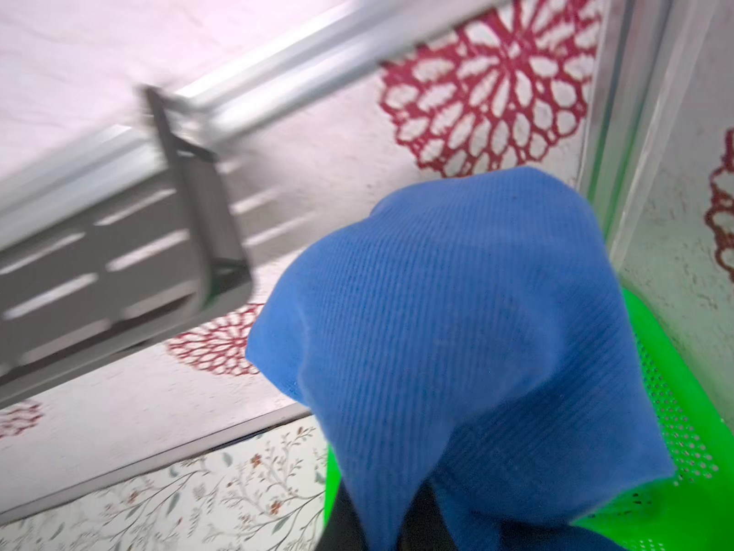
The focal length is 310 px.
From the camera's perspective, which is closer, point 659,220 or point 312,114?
point 312,114

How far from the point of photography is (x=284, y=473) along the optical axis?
47.2 centimetres

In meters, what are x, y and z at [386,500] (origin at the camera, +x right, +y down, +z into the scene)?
(0.004, 0.043, 0.064)

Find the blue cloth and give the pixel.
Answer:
(472,334)

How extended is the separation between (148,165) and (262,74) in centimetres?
9.2

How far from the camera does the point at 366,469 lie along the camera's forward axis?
68mm

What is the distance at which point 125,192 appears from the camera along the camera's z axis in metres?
0.218

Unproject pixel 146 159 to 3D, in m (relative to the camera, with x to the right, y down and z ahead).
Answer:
(-0.141, -0.070, 0.205)

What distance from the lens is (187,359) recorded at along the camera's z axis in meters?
0.433

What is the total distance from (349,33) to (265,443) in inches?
20.79

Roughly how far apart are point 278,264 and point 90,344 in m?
0.155

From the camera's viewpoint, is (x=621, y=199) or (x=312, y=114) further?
(x=621, y=199)

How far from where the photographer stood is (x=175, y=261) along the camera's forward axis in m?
0.214

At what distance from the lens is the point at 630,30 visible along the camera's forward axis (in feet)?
0.673

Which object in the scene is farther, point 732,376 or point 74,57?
point 732,376

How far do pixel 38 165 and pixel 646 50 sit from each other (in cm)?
42.9

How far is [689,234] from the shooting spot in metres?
0.246

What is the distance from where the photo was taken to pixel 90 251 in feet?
0.744
